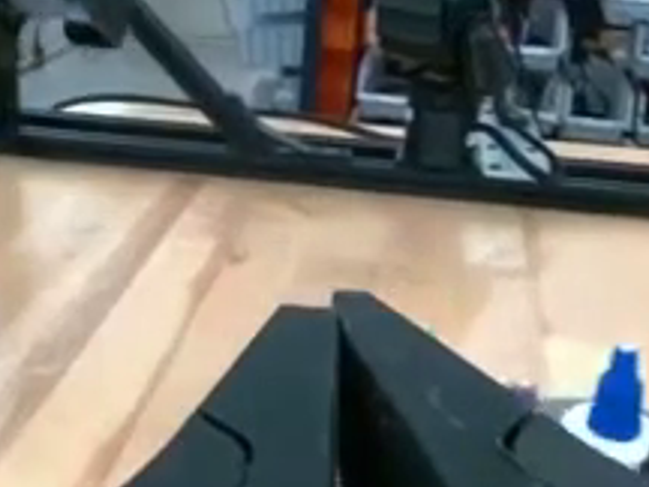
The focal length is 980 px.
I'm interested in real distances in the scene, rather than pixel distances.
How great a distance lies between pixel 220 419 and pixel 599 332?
0.510 m

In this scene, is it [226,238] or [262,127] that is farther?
[262,127]

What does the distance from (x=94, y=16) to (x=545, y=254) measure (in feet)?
1.224

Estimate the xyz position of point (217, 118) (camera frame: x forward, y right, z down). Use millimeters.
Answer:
(741, -83, -96)

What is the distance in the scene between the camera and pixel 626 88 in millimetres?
2197

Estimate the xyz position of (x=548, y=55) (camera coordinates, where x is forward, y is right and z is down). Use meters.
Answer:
(2.229, 0.501, -0.426)

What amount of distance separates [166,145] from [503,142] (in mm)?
259

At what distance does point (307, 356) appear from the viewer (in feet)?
0.290

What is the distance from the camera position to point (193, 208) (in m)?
0.691

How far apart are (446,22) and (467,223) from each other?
0.466 ft

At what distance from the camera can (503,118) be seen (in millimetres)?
741

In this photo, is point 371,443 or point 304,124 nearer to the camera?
point 371,443

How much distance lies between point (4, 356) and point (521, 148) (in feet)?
1.382

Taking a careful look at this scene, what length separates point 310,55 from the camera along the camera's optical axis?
2.700m

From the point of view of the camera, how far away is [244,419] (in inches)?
2.93

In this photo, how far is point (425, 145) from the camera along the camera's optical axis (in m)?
0.741

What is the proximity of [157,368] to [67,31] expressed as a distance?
0.175 meters

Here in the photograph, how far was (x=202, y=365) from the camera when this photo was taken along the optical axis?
0.493 meters

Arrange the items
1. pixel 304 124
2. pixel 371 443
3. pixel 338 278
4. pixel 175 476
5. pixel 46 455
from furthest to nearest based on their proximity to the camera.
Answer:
pixel 304 124 > pixel 338 278 > pixel 46 455 > pixel 371 443 > pixel 175 476

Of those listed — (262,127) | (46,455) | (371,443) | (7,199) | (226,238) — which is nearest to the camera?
(371,443)

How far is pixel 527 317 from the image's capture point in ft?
1.874

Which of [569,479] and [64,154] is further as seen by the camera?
[64,154]

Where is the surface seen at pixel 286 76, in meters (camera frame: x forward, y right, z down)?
(2.857, -0.115, -0.493)
